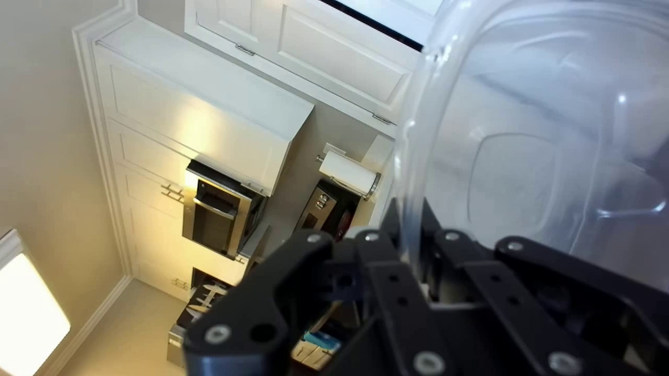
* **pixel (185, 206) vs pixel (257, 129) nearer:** pixel (257, 129)
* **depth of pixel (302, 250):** 0.12 m
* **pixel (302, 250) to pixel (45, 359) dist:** 3.35 m
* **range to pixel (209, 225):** 2.63 m
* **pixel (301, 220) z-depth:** 2.87 m
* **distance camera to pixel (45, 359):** 2.59 m
